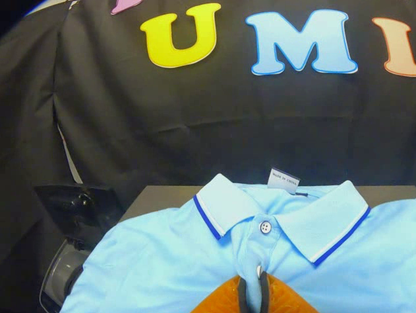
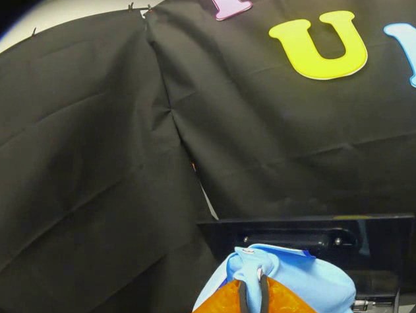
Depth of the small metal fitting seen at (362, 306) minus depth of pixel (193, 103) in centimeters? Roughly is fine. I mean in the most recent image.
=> approximately -63 cm
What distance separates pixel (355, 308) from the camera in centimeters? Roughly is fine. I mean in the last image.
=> approximately 22 cm
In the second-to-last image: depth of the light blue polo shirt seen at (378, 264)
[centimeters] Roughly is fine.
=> approximately 10 cm
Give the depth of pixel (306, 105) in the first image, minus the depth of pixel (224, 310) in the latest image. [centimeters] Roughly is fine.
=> 58 cm
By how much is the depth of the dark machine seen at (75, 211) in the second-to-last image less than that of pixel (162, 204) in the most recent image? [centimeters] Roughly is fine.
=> 35 cm
